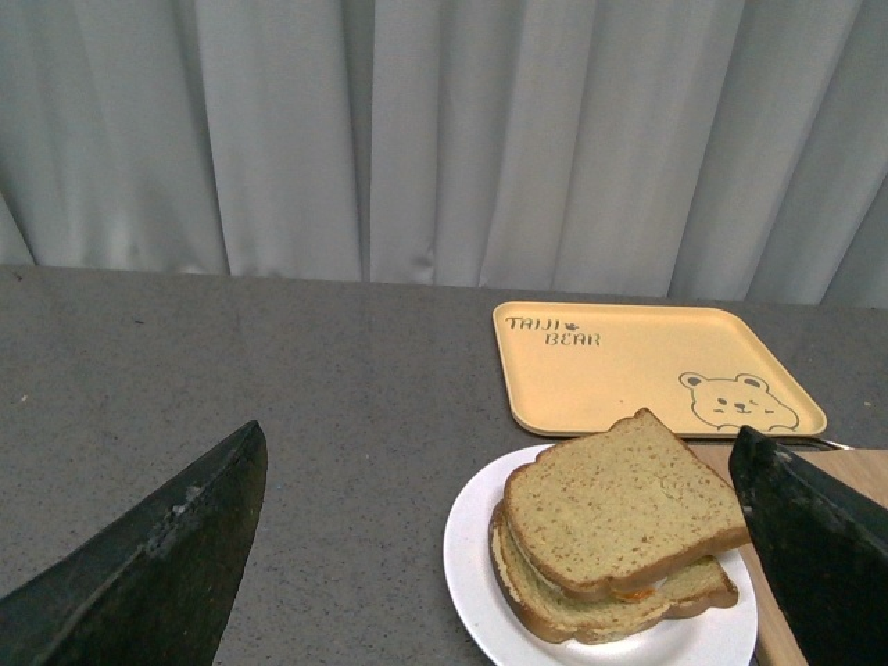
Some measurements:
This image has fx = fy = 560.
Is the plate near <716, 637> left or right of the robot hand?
right

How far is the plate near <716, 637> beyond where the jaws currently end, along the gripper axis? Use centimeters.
about 11.7 cm

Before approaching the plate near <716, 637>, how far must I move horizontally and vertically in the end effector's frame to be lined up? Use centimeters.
right: 15.4 cm and down: 25.2 cm

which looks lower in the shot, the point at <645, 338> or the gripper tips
the gripper tips

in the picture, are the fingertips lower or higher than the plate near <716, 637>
higher

